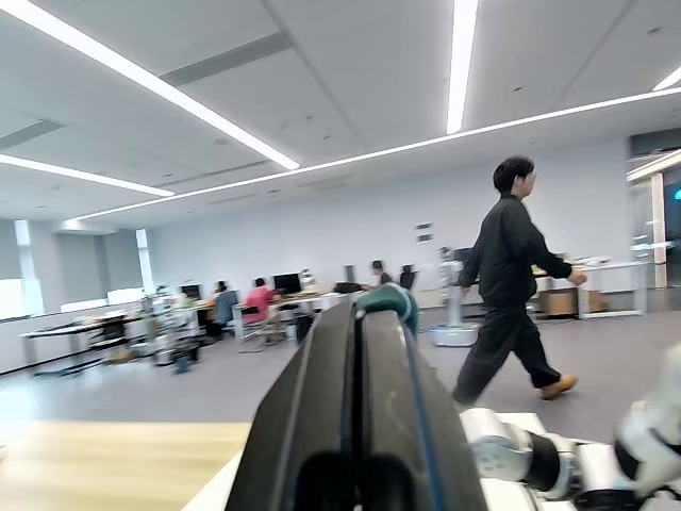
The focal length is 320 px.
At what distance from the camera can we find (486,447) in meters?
0.343

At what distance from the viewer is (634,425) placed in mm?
340

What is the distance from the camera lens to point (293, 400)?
0.198ft

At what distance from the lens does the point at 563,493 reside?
36.2cm

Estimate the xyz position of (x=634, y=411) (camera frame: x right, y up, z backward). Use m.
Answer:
(0.318, -0.147, -0.355)

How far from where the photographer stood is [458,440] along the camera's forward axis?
5.6 cm

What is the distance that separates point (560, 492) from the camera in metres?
0.361

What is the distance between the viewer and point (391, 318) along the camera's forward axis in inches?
3.15

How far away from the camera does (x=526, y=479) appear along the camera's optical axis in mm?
356

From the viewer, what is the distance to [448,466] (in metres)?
0.050
